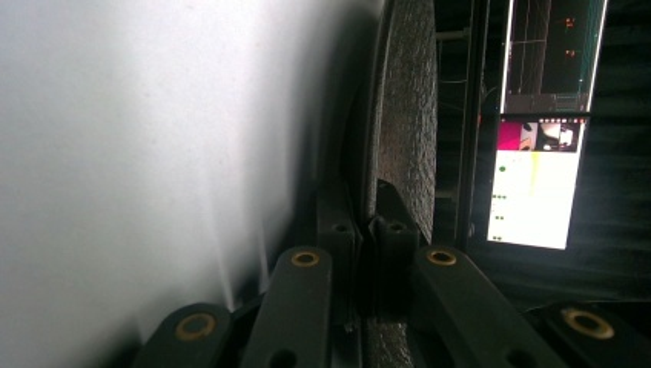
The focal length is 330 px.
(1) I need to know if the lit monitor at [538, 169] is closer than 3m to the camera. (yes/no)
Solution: yes
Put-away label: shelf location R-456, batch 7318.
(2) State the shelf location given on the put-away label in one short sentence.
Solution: The shelf location is R-456.
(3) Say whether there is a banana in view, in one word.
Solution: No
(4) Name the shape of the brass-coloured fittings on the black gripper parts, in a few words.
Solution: Round rings
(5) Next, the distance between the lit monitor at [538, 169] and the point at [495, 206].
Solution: 0.24m
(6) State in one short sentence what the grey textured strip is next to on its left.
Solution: The grey textured strip is next to the large smooth pale surface.
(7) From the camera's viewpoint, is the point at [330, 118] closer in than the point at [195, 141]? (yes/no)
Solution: no
